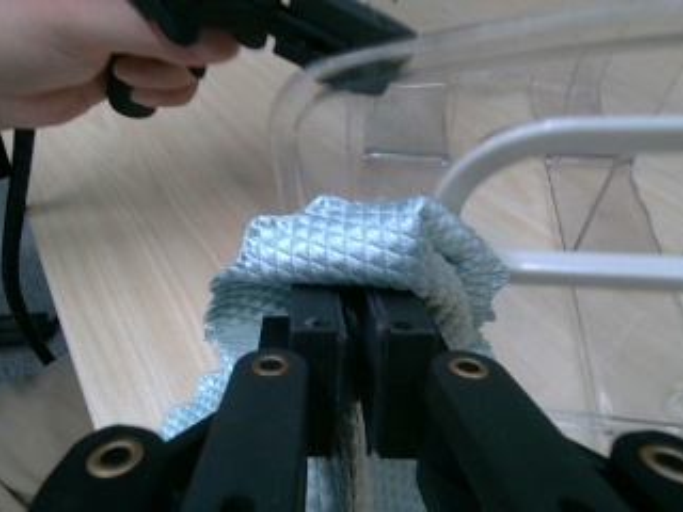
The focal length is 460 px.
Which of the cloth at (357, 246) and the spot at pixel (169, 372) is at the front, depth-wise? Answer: cloth at (357, 246)
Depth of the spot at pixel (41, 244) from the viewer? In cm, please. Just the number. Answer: 25.3
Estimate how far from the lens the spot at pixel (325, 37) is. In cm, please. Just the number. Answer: 13.9
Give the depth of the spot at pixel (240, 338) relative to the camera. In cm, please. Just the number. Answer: 11.1
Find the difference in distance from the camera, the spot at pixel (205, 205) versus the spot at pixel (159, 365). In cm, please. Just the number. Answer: 6.6
